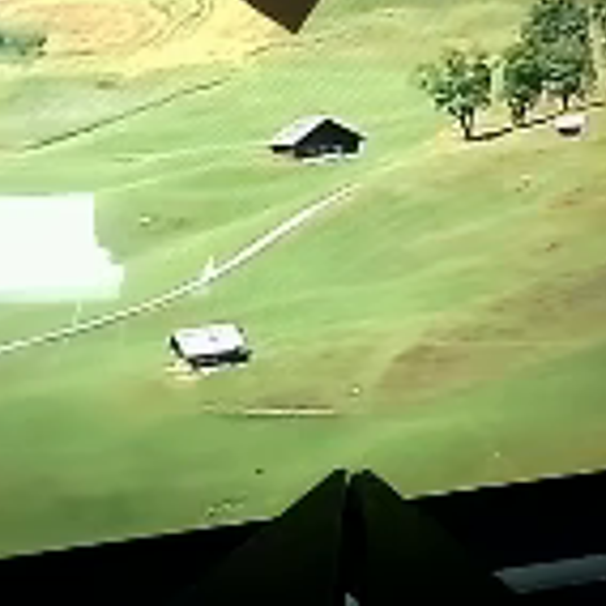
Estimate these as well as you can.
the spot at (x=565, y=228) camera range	403mm
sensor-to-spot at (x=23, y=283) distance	387mm
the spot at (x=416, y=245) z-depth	399mm
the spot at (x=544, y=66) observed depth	399mm
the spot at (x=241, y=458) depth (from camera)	403mm
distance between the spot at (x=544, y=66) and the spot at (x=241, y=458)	194mm
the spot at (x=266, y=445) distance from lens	403mm
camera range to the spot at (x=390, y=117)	393mm
